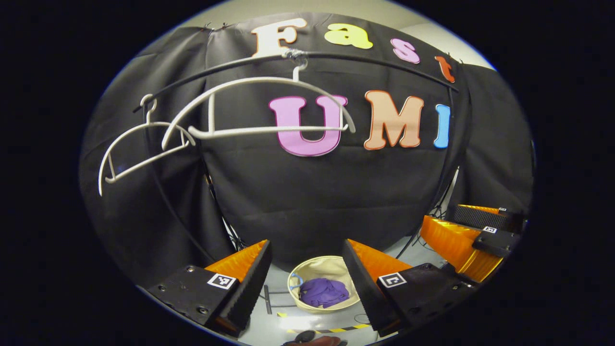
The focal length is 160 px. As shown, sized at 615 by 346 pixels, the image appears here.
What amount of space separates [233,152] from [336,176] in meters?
0.457

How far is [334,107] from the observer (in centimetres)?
54.0

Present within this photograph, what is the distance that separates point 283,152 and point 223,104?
1.181 ft

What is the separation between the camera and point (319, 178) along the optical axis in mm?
663

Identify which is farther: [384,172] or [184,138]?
[384,172]

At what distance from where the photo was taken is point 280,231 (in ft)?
2.498

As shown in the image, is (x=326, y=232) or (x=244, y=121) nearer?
(x=244, y=121)

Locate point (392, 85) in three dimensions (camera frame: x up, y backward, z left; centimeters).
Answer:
(44.5, -47.8, -36.5)

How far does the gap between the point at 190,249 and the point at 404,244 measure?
5.144 feet

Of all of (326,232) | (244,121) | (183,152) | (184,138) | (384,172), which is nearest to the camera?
(184,138)

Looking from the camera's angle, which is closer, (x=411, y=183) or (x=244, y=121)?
(x=244, y=121)

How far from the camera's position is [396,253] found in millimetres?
1008

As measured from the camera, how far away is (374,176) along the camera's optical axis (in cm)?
67.0

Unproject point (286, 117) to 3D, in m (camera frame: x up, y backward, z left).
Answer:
(0.266, -0.570, 0.084)

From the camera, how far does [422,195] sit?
0.691 metres

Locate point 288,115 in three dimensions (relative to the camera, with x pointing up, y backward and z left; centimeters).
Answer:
(27.6, -56.5, 7.6)

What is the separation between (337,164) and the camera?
640 millimetres

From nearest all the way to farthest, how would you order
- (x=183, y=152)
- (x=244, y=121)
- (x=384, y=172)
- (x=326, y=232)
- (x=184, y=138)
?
(x=184, y=138) → (x=183, y=152) → (x=244, y=121) → (x=384, y=172) → (x=326, y=232)

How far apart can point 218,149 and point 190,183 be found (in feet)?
0.673

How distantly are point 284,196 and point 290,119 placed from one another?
0.380 meters

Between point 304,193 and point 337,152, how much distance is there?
9.84 inches

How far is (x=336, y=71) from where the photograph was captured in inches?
18.36

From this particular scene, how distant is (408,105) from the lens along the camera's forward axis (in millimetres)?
504
